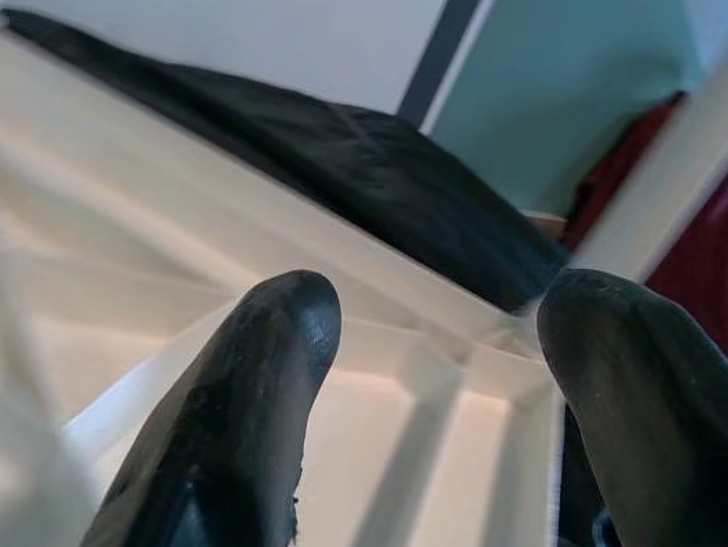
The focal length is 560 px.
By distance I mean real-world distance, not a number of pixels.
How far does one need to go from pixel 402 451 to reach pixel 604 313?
0.470ft

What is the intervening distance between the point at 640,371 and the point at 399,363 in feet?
0.575

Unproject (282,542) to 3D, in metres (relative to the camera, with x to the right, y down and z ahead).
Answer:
(-0.010, 0.034, 0.072)

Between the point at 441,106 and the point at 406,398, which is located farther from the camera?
the point at 441,106

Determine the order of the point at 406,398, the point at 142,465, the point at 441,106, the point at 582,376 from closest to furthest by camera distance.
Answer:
the point at 142,465
the point at 582,376
the point at 406,398
the point at 441,106

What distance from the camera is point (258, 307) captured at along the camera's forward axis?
0.081 m

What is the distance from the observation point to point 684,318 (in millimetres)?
72

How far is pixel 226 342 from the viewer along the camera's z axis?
0.237ft

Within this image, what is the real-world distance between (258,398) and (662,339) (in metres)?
0.050

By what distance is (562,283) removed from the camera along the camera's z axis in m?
0.097

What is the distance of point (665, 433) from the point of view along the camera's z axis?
0.064 m

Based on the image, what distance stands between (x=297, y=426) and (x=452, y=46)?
0.830 meters

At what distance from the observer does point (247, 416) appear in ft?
0.210

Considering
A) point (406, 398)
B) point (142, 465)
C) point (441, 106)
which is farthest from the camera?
point (441, 106)

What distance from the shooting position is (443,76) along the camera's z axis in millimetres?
833

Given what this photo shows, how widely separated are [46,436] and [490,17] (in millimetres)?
832

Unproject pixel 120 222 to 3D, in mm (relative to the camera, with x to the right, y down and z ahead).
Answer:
(-115, -24, 270)

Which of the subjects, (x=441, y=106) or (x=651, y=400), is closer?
(x=651, y=400)

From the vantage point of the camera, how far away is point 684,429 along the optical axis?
61 millimetres

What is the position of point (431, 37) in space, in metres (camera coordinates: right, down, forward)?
(0.098, -0.341, 0.795)

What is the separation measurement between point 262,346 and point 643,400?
4.8 centimetres

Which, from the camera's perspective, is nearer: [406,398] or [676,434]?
[676,434]

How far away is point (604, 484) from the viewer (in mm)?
78
